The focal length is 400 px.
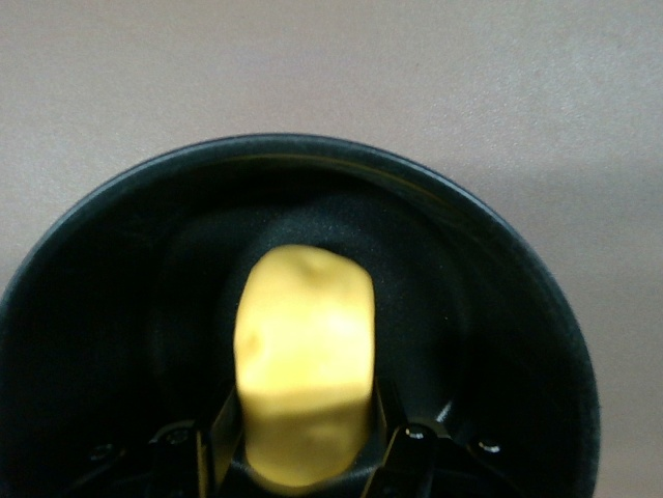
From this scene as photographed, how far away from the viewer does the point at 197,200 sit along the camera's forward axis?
0.165m

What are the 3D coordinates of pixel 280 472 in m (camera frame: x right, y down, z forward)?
(-0.019, 0.078, 0.140)

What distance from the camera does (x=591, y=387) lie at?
0.344 ft

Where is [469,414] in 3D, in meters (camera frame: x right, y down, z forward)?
(0.063, 0.075, 0.184)

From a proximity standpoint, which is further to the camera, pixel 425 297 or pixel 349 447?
pixel 425 297

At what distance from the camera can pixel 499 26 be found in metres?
0.171

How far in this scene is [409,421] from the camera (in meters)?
0.121

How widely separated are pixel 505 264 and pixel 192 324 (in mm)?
142

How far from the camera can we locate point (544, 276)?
0.102 meters

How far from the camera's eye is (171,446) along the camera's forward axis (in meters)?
0.109

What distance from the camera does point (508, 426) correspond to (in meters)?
0.154

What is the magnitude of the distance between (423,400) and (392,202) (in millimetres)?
97

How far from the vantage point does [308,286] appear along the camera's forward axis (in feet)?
0.450

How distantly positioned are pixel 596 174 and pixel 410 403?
13.5cm

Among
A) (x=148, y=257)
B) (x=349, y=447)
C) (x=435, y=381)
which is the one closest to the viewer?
(x=349, y=447)
